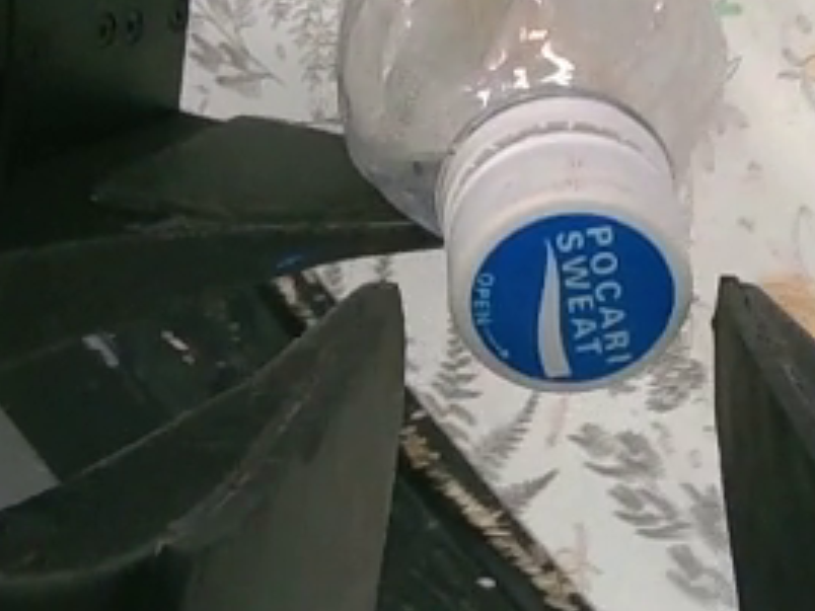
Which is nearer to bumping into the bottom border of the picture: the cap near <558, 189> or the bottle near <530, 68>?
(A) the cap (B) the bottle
(A)
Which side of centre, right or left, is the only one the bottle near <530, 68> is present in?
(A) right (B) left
(A)
